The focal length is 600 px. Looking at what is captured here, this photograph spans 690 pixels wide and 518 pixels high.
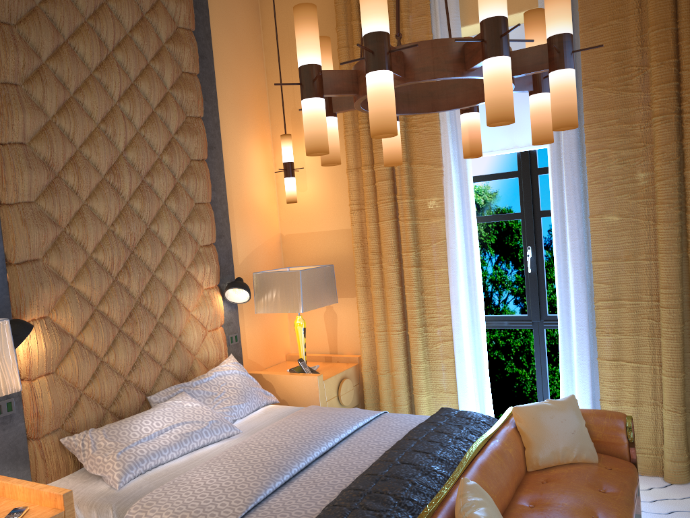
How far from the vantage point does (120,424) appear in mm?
3216

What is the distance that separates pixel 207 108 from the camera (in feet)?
13.9

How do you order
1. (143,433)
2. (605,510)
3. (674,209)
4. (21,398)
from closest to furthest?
(605,510) → (21,398) → (143,433) → (674,209)

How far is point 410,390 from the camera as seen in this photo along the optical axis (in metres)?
4.42

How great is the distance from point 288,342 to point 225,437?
1.71m

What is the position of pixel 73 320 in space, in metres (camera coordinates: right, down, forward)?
(-1.44, 0.26, 3.18)

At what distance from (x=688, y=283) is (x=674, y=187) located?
57 centimetres

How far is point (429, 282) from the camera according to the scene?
426cm

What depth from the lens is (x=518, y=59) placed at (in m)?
2.14

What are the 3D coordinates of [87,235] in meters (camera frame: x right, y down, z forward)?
(-1.41, -0.20, 3.27)

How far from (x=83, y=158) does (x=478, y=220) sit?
271 cm

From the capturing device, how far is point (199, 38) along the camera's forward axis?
4184 mm

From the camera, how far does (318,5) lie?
15.3 feet

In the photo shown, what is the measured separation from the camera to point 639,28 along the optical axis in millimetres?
3477

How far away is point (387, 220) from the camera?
169 inches

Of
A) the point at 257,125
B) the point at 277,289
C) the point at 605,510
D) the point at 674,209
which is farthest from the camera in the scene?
the point at 257,125

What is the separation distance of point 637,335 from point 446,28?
93.0 inches

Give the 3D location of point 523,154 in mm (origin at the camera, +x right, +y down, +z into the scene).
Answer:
(1266, -831, 4229)

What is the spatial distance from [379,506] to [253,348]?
2.50m

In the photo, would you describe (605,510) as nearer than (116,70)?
Yes

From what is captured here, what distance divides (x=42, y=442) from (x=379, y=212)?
2.56 metres

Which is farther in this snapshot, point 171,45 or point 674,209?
point 171,45

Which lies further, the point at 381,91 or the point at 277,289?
the point at 277,289
